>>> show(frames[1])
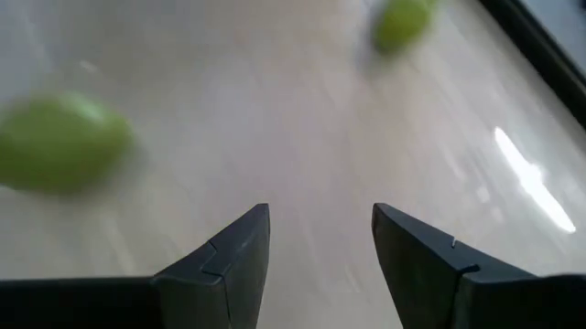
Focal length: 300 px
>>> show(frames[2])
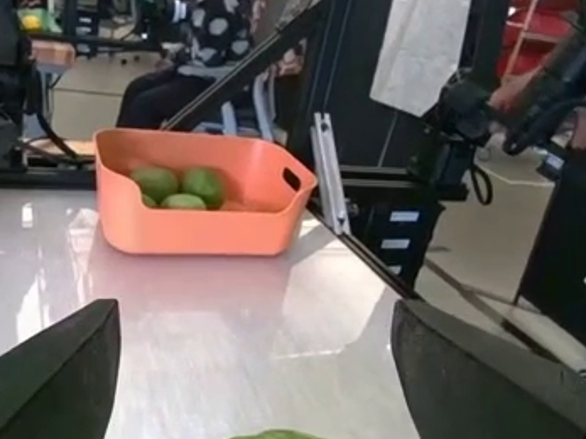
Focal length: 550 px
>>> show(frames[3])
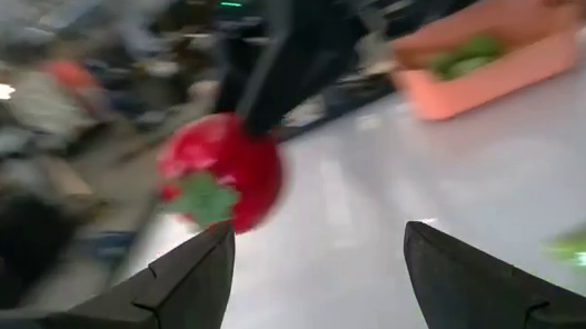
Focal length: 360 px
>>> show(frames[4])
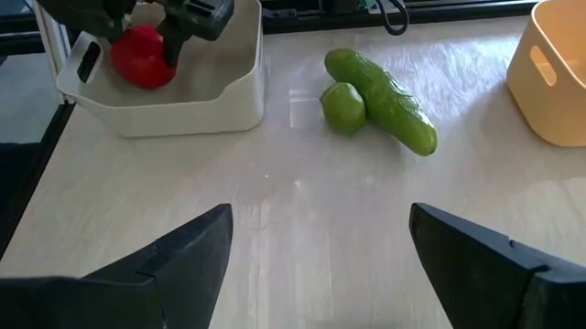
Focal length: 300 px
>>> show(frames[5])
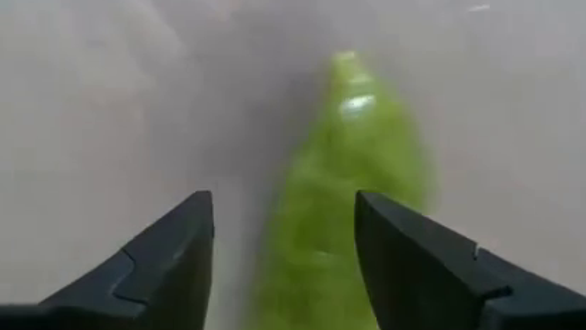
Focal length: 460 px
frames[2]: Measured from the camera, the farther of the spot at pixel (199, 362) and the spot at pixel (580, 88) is the spot at pixel (580, 88).
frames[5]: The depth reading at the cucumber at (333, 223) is 17 cm.
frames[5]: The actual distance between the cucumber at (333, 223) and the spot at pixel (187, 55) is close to 8 cm.
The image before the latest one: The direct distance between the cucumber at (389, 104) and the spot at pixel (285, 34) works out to 22 cm.
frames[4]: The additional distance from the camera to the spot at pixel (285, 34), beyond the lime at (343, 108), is 13 cm.
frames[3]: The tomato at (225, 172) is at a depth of 18 cm.
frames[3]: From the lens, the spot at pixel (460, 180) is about 34 cm away.
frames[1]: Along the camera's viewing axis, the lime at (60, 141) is 13 cm out.
